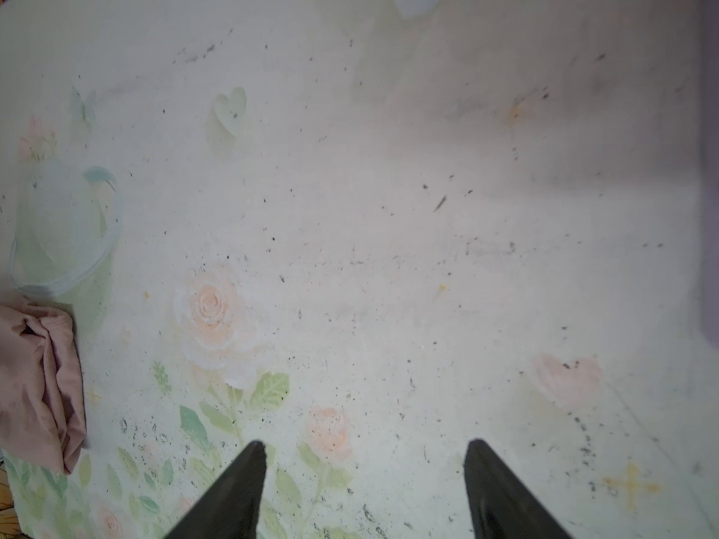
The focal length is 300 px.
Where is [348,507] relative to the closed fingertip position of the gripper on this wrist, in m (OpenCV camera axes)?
(-0.010, 0.131, 0.152)

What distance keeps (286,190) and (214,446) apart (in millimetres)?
249

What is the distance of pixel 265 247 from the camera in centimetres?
24.9

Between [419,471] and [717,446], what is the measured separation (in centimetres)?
16.7

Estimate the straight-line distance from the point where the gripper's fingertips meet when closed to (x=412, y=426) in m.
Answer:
0.138

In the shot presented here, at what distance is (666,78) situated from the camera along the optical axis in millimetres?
146

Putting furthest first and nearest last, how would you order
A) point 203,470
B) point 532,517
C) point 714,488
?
point 203,470 → point 714,488 → point 532,517

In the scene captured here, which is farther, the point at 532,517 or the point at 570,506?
the point at 570,506

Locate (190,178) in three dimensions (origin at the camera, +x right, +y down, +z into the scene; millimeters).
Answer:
(-148, -74, 274)

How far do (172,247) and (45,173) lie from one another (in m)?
0.214

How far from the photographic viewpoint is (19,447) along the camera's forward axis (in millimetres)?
405

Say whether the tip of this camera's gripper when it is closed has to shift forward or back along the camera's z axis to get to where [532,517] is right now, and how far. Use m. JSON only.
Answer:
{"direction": "back", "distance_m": 0.032}

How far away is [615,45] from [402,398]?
0.223 m

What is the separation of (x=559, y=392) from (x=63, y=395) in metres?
0.535

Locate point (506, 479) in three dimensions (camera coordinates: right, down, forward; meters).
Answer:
(0.036, 0.048, 0.071)

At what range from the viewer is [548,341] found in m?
0.175

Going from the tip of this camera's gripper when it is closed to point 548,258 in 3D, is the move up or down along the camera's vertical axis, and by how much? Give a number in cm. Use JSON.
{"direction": "up", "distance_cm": 6.1}

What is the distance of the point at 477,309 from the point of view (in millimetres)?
189

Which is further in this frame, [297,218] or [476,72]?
[297,218]

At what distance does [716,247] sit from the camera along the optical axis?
0.143 meters

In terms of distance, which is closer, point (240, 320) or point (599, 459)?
point (599, 459)

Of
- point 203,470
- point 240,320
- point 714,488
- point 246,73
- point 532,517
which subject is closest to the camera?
point 532,517

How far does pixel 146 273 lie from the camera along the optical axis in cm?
31.2

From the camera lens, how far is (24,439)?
0.391m

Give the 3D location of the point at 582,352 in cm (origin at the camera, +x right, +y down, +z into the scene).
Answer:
(12.8, 4.5, 16.8)

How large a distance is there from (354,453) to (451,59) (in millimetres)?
265

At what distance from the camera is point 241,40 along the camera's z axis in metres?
0.239
